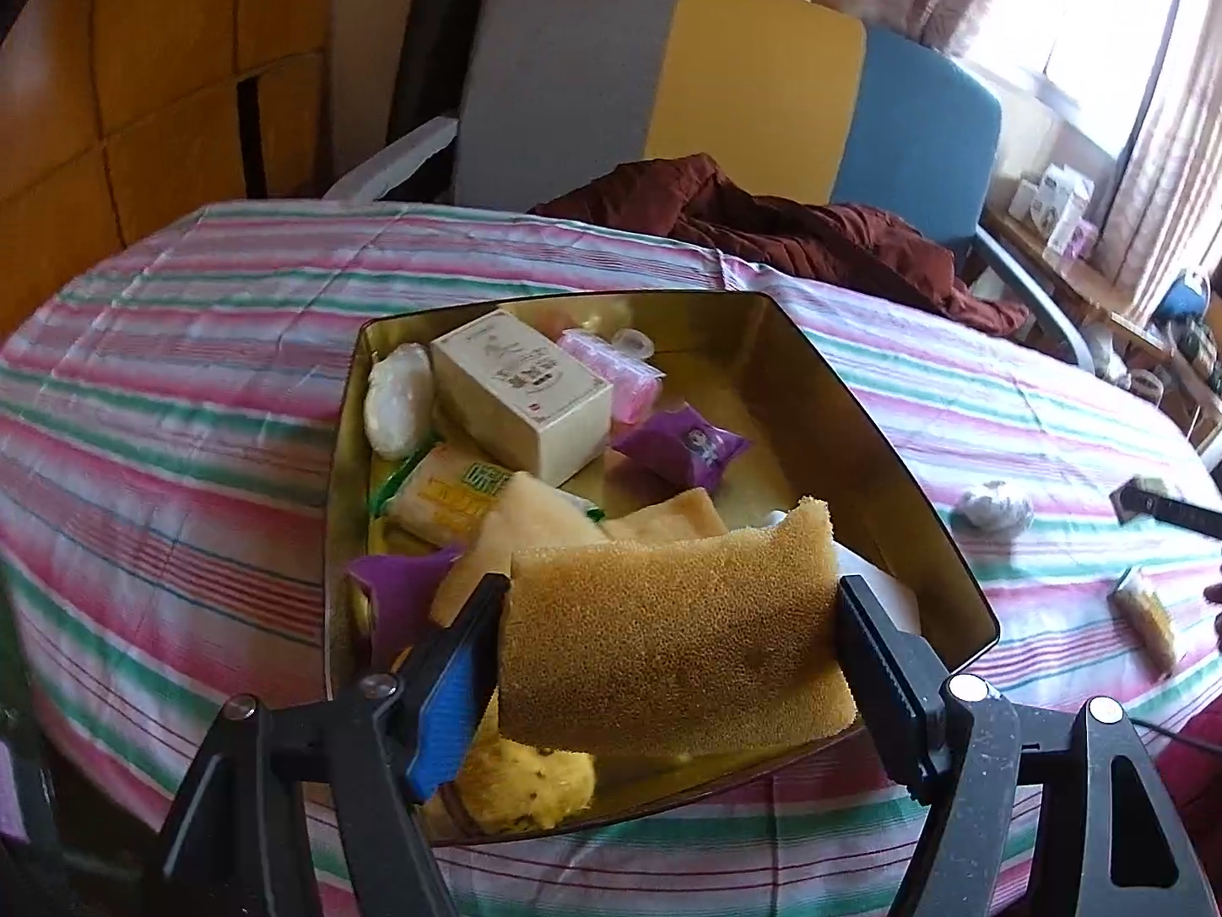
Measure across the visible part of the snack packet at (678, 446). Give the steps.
True size ≈ 3.9 cm
Edge pixels: (661, 476), (698, 414)
Size in the image = sqrt((698 - 661)^2 + (476 - 414)^2) = 72 px
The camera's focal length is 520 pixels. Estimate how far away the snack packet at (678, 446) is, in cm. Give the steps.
Depth = focal length * true size / size in the image = 520 * 3.9 / 72 = 28.2 cm
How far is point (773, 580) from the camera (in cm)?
10.5
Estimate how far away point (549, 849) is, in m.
0.151
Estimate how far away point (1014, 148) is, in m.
1.069
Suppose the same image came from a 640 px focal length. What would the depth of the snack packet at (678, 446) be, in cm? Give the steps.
Depth = focal length * true size / size in the image = 640 * 3.9 / 72 = 34.7 cm
